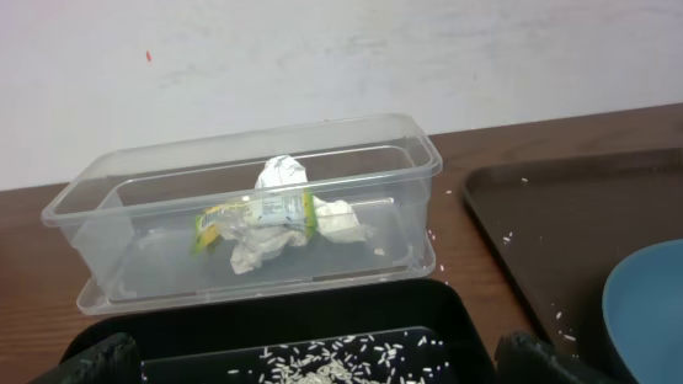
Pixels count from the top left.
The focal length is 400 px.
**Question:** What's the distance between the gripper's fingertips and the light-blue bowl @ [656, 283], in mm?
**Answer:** The fingertips are 293 millimetres from the light-blue bowl @ [656, 283].

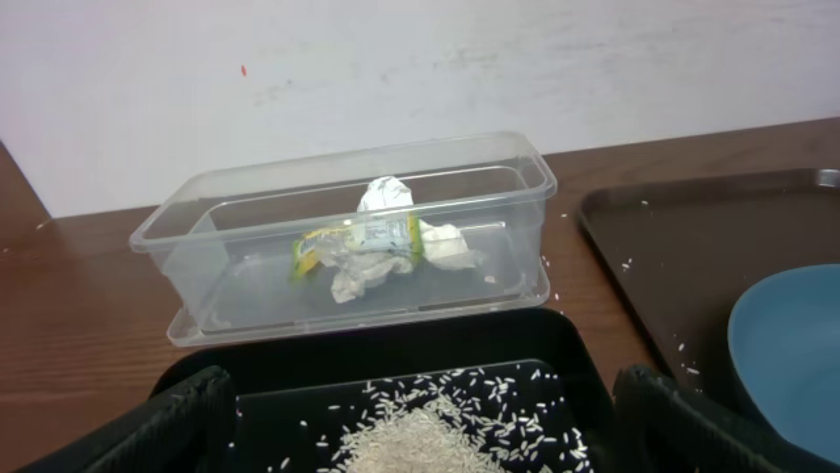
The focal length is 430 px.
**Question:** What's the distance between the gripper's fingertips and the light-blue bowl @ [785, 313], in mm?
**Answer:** The fingertips are 293 millimetres from the light-blue bowl @ [785, 313].

